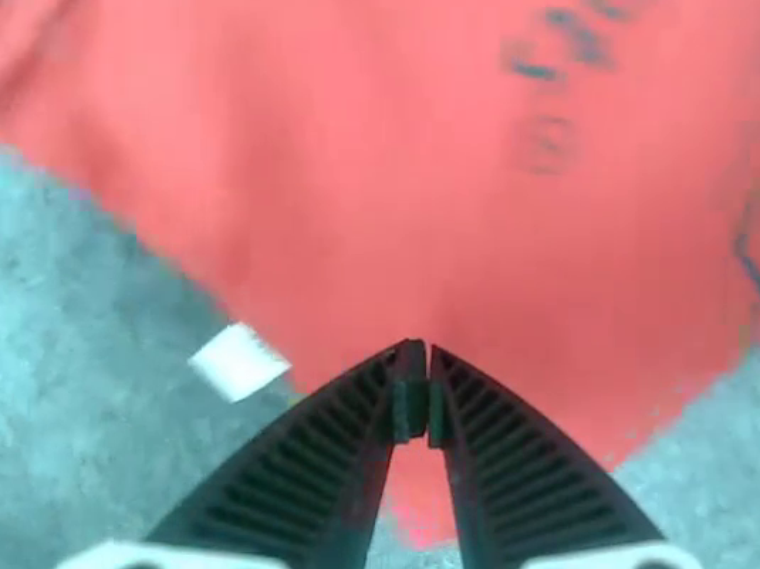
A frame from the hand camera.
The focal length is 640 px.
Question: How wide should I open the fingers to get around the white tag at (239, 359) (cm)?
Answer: About 1.8 centimetres across.

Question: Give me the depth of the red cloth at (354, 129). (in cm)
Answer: The camera is 14.5 centimetres from the red cloth at (354, 129).

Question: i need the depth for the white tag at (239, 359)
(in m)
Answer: Estimated at 0.165 metres.

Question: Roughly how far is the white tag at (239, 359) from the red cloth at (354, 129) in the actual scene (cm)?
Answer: About 6.7 centimetres.

